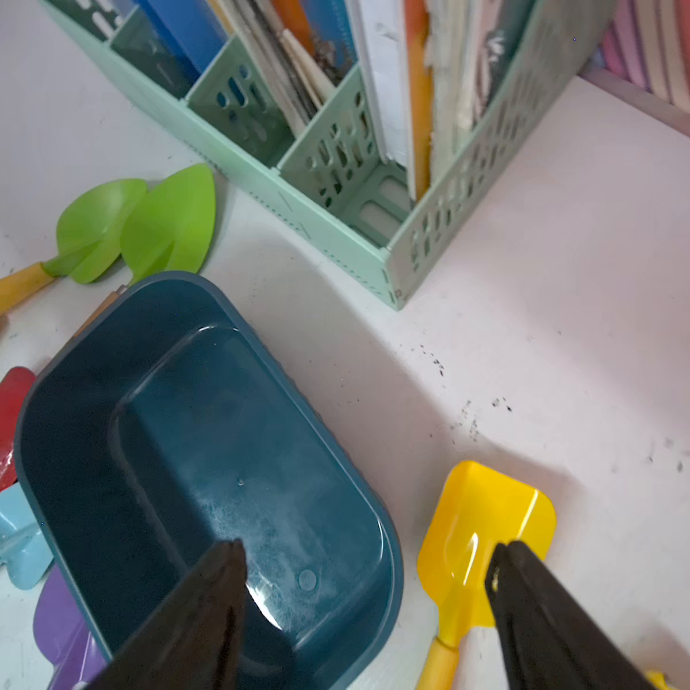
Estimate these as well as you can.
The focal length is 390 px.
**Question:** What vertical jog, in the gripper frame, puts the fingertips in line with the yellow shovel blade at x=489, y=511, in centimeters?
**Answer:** down: 10.4 cm

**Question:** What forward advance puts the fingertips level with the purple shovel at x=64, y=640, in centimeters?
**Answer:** 9.2 cm

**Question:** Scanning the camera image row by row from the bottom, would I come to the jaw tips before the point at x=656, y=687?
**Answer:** no

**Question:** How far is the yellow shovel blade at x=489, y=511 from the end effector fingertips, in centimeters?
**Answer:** 16.5 cm

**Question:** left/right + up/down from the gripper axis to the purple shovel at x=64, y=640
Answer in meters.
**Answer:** left: 0.223 m and down: 0.209 m

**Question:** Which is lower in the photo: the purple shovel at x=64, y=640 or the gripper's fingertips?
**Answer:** the purple shovel at x=64, y=640

